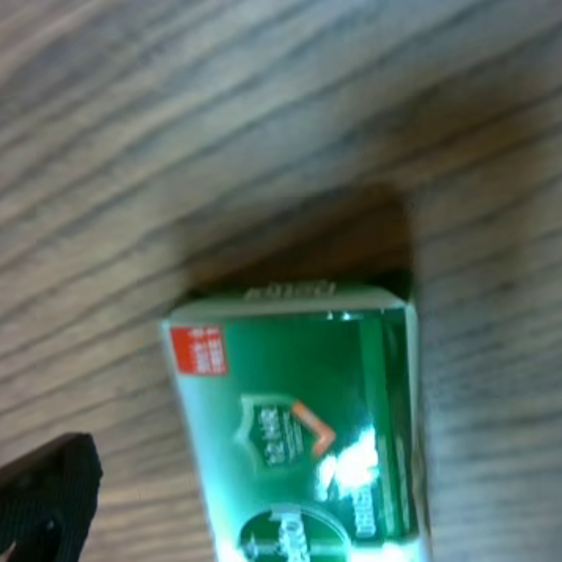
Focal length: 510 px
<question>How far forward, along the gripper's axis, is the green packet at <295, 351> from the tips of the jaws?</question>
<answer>About 1.8 cm</answer>
